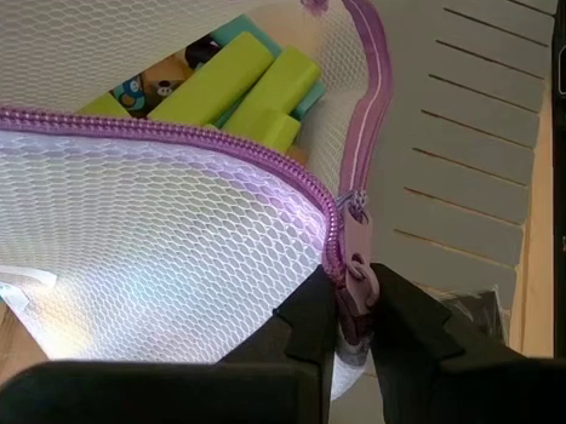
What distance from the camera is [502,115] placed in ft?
1.011

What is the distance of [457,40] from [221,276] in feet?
0.964

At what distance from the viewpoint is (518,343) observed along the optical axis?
0.272 metres

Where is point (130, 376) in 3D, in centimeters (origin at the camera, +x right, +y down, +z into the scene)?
(-1.3, 1.5, 3.6)

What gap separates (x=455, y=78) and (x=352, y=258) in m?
0.275

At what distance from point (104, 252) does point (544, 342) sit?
11.76 inches

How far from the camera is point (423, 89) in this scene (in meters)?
0.306

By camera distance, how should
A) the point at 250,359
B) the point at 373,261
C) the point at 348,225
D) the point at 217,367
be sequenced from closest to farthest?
the point at 217,367
the point at 250,359
the point at 348,225
the point at 373,261

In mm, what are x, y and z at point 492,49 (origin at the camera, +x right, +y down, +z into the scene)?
(178, -138, 319)

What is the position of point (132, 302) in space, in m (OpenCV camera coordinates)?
(-0.063, 0.038, 0.168)

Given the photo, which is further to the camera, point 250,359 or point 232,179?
point 232,179

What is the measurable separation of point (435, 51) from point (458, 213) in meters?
0.136

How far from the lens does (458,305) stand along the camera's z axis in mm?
273

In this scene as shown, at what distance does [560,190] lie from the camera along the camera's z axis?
0.300 m

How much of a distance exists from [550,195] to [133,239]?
0.310 m

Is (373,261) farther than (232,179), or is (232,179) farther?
(373,261)

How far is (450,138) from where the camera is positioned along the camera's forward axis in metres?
0.299

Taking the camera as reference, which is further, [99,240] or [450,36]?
[450,36]

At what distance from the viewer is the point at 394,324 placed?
76 mm

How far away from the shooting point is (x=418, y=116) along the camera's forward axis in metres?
0.301

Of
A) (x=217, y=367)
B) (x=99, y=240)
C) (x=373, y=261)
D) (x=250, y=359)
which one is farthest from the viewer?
(x=373, y=261)

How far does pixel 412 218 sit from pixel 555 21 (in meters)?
0.236

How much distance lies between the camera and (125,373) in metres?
0.036
